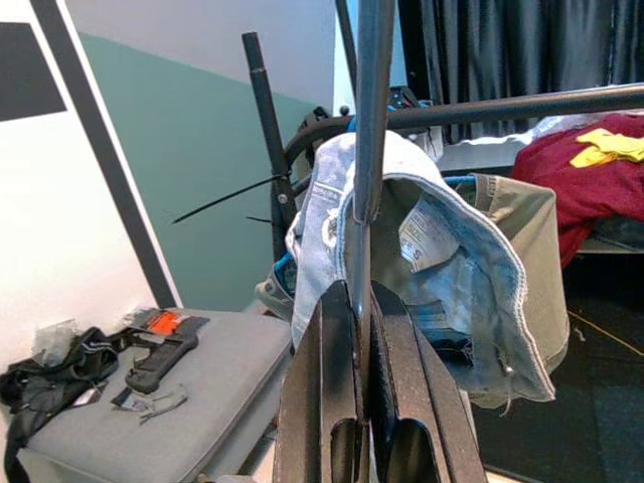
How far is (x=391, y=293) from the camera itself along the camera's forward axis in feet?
0.31

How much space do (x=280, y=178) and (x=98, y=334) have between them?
92.7 cm

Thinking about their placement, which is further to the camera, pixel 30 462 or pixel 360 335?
pixel 30 462

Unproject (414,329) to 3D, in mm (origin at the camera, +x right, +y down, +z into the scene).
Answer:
(19, 20, 83)

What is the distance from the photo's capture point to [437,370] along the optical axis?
0.07 m

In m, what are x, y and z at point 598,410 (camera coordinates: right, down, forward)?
(0.663, 0.425, 0.956)

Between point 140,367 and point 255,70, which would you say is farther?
point 140,367

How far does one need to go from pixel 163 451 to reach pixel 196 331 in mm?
404

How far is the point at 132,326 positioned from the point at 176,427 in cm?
52.5

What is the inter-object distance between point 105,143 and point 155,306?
1.876ft

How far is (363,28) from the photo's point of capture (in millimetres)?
67

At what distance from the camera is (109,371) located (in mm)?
1087

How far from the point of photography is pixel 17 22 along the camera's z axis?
103.8 cm

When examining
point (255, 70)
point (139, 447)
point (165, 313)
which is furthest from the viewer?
point (165, 313)

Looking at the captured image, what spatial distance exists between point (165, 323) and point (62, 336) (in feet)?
0.89

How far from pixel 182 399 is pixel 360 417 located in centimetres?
99.6

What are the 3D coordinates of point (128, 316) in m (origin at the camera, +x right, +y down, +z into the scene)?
(-0.639, 0.274, 1.322)

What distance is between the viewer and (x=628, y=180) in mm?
1089

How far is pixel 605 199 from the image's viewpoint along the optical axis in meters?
1.08

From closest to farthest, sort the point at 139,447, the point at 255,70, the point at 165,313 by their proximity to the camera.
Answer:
the point at 255,70
the point at 139,447
the point at 165,313

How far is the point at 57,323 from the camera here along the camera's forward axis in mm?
1124

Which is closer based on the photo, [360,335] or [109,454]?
[360,335]

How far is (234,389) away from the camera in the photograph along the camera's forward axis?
927mm
